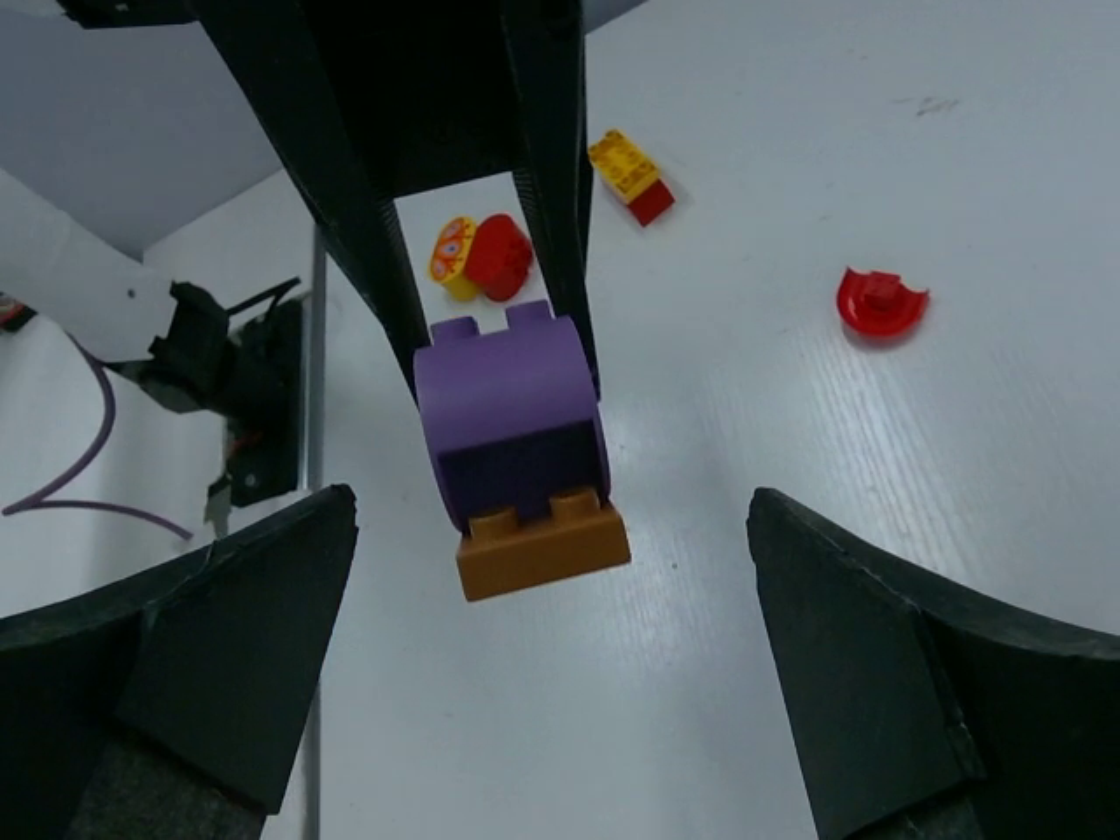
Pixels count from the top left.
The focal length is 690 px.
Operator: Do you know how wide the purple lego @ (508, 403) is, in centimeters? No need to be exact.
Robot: That'd be about 3 cm.
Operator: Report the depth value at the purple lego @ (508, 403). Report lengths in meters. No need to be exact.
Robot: Its depth is about 0.12 m.
